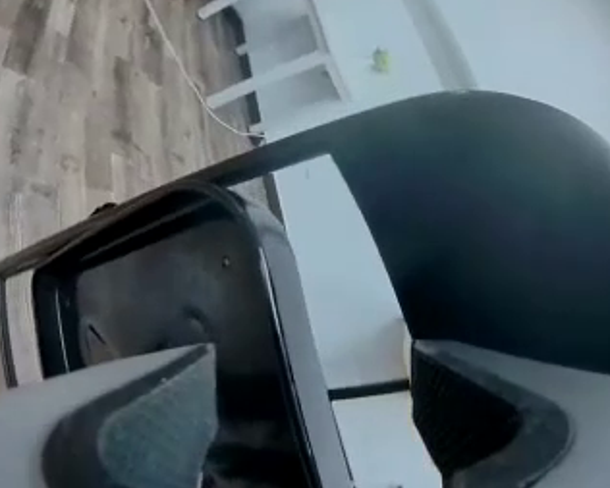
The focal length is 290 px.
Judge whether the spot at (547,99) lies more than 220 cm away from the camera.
No
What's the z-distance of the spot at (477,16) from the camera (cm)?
137.9 cm
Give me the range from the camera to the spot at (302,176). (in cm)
193.5 cm
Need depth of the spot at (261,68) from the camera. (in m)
2.023 m
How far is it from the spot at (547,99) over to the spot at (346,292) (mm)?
1750 mm
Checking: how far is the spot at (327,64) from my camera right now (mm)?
1334 mm
